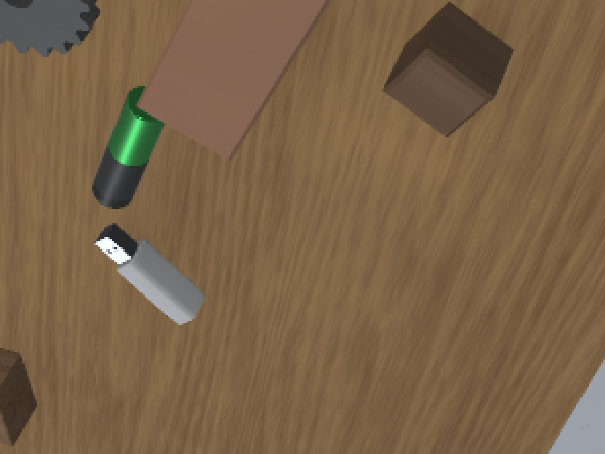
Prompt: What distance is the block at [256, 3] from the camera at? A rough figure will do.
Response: 37 centimeters

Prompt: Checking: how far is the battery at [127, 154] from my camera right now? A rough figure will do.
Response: 47 centimeters

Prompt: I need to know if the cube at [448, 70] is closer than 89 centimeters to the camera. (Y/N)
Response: Y

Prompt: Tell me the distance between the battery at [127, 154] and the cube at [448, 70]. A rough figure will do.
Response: 13 centimeters

